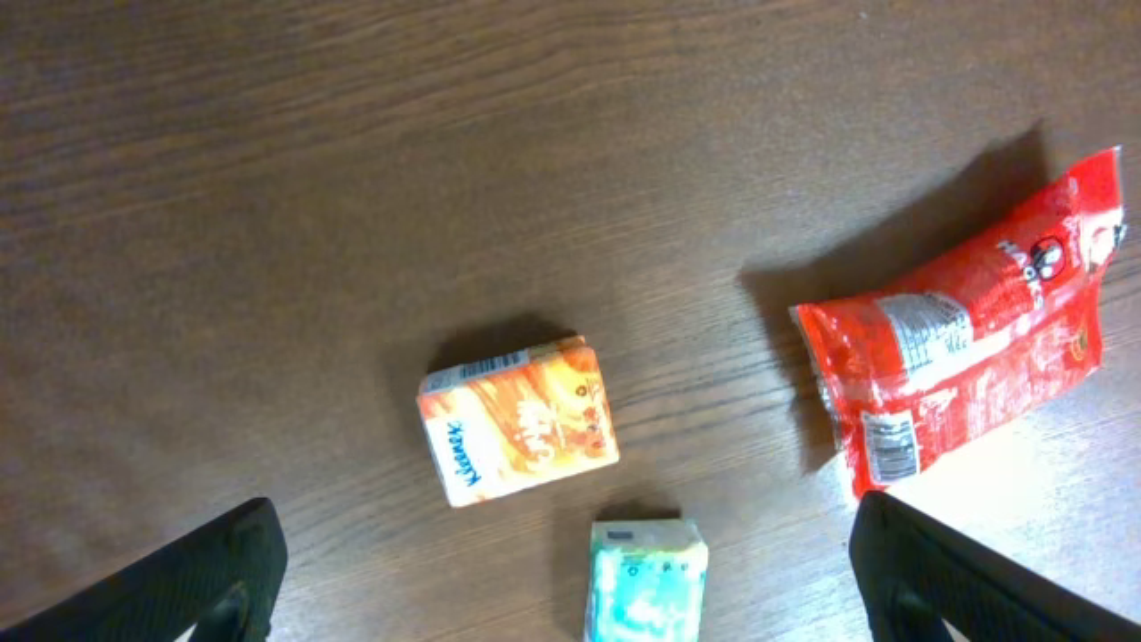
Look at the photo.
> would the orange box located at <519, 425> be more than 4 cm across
yep
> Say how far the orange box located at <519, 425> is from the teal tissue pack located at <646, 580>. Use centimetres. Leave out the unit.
9.7
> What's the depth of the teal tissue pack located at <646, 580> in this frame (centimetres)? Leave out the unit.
26.4
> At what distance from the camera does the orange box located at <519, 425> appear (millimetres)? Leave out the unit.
240
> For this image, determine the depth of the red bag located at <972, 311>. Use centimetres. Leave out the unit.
24.0
